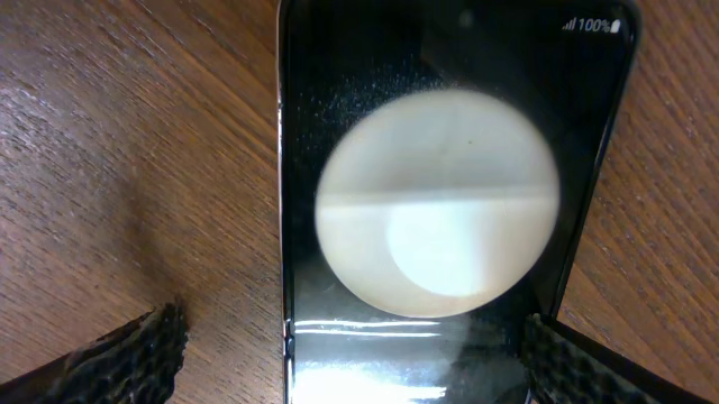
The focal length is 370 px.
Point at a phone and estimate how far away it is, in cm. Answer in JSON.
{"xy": [537, 54], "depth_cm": 7.8}
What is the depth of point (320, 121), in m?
0.081
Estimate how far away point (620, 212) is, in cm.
9.8
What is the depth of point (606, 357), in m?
0.070
